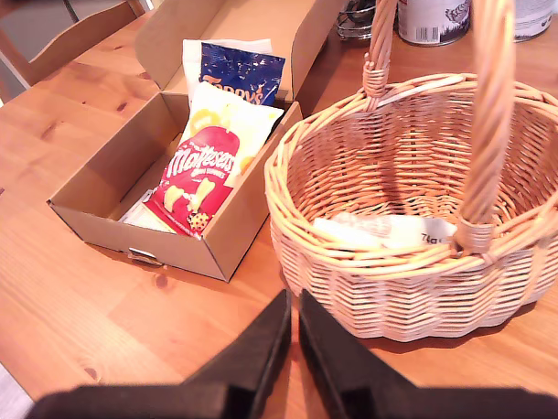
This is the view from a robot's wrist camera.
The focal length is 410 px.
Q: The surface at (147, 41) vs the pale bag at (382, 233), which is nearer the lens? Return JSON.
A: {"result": "pale bag at (382, 233)"}
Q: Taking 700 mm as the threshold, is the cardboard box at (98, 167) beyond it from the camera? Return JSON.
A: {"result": false}
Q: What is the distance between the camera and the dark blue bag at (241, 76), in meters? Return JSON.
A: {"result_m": 0.458}
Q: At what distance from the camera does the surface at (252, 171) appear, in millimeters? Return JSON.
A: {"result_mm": 395}
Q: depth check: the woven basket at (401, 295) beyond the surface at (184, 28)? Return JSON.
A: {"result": false}
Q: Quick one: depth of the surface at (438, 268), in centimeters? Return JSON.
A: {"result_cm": 22.6}
